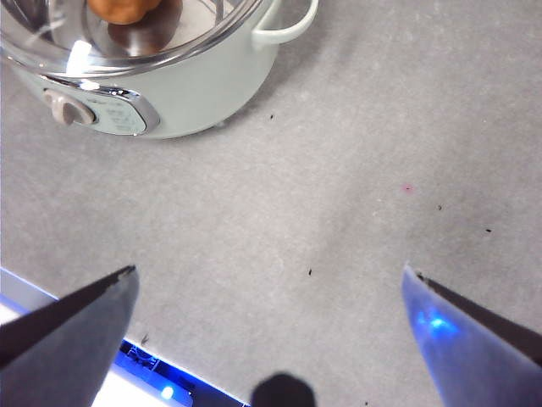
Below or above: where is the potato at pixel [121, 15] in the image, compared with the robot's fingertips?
above
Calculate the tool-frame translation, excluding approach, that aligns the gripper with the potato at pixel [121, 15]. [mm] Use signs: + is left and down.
135, -103
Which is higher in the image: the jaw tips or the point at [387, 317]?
the jaw tips
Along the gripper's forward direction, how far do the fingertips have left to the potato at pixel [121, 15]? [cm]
25.5
